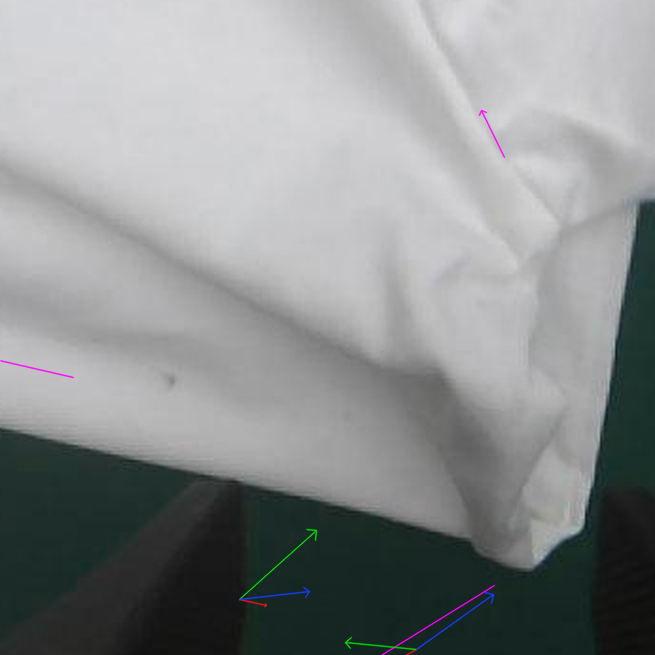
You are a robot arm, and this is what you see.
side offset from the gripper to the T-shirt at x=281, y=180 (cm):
2.5 to the left
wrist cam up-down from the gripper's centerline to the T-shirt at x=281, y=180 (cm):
3.5 up
